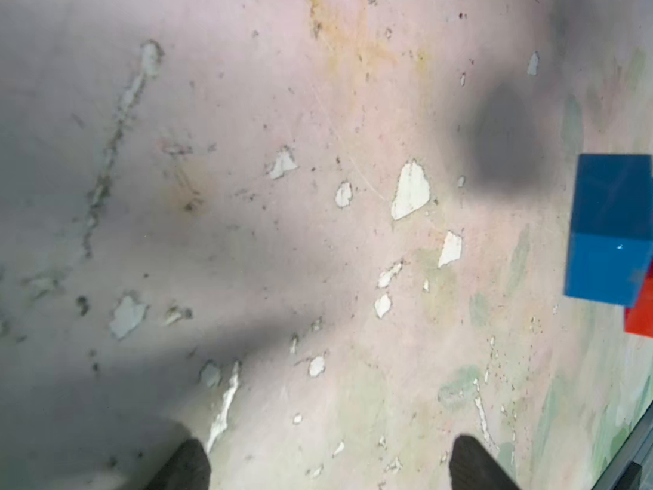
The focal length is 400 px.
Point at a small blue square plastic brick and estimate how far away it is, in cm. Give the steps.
Location: (617, 238)
Opposite edges: (615, 303), (630, 155)
Size in the image = sqrt((630 - 615)^2 + (303 - 155)^2) = 149 px
Actual size: about 4.4 cm
Distance = focal length * actual size / size in the image = 400 * 4.4 / 149 = 11.8 cm
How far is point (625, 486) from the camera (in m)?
0.417
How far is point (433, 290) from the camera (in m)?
0.152
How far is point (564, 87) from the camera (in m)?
0.206
